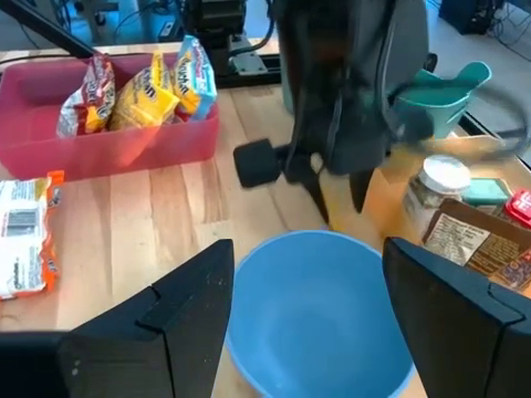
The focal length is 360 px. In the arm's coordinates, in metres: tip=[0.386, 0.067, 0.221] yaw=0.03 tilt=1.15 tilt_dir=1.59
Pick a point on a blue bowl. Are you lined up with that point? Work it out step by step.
Blue bowl: at (314, 342)
Where the gripper would land if lowered vertically: below the picture
Error right in the picture: about 0.023 m
Error up in the picture: about 0.069 m
Picture right, in the arm's axes = (cos(yaw), sin(yaw)) = (cos(0.03), sin(0.03)) = (1.000, 0.030)
Picture up, in the arm's axes = (-sin(yaw), cos(yaw)) = (-0.030, 1.000)
Move = error right * picture right + error up * picture up = 0.023 * (1.000, 0.030) + 0.069 * (-0.030, 1.000) = (0.021, 0.070) m
Goal = tip + move = (0.386, 0.067) + (0.021, 0.070) = (0.407, 0.137) m
Distance to move = sqrt(0.021^2 + 0.070^2) = 0.073 m
Lined up (within 0.02 m)? 0.073 >= 0.02, so no
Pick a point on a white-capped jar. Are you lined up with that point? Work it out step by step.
White-capped jar: at (440, 181)
Where the gripper would land if lowered vertically: below the picture
Error right in the picture: about 0.137 m
Error up in the picture: about 0.178 m
Picture right, in the arm's axes = (cos(yaw), sin(yaw)) = (cos(0.03), sin(0.03)) = (1.000, 0.030)
Picture up, in the arm's axes = (-sin(yaw), cos(yaw)) = (-0.030, 1.000)
Move = error right * picture right + error up * picture up = 0.137 * (1.000, 0.030) + 0.178 * (-0.030, 1.000) = (0.132, 0.182) m
Goal = tip + move = (0.386, 0.067) + (0.132, 0.182) = (0.518, 0.249) m
Distance to move = sqrt(0.132^2 + 0.182^2) = 0.225 m
Lined up (within 0.02 m)? 0.225 >= 0.02, so no
